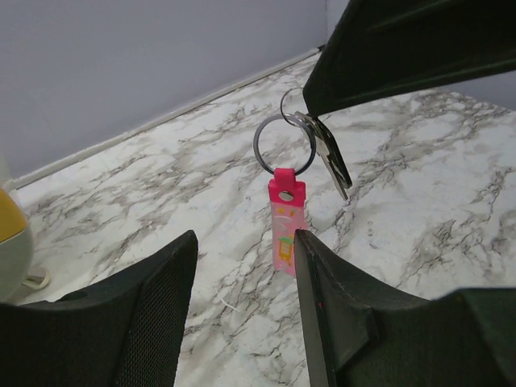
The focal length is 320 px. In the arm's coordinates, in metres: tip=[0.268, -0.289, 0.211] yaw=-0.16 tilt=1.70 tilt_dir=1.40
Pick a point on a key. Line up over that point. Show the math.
Key: pixel (328, 151)
Going straight down, the gripper lands at: (274, 379)
Gap right in the picture ≈ 0.039 m
Gap up in the picture ≈ 0.020 m
Picture right, in the arm's axes = (cos(yaw), sin(yaw)) = (cos(-0.16), sin(-0.16)) = (0.987, -0.159)
Picture up, in the arm's axes = (-sin(yaw), cos(yaw)) = (0.159, 0.987)
Move = gap right · picture right + gap up · picture up = 0.039 · (0.987, -0.159) + 0.020 · (0.159, 0.987) = (0.042, 0.014) m
Target = tip + move = (0.268, -0.289) + (0.042, 0.014) = (0.310, -0.275) m
Length of the move = √(0.042² + 0.014²) = 0.044 m
Lined up already (within 0.02 m)? 0.044 ≥ 0.02, so no
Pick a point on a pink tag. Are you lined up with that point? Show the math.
Pink tag: pixel (287, 193)
Going straight down, the gripper lands at: (274, 379)
Gap right in the picture ≈ 0.021 m
Gap up in the picture ≈ 0.020 m
Picture right, in the arm's axes = (cos(yaw), sin(yaw)) = (cos(-0.16), sin(-0.16)) = (0.987, -0.159)
Picture up, in the arm's axes = (-sin(yaw), cos(yaw)) = (0.159, 0.987)
Move = gap right · picture right + gap up · picture up = 0.021 · (0.987, -0.159) + 0.020 · (0.159, 0.987) = (0.024, 0.016) m
Target = tip + move = (0.268, -0.289) + (0.024, 0.016) = (0.292, -0.273) m
Length of the move = √(0.024² + 0.016²) = 0.029 m
Lined up (within 0.02 m)? 0.029 ≥ 0.02, so no
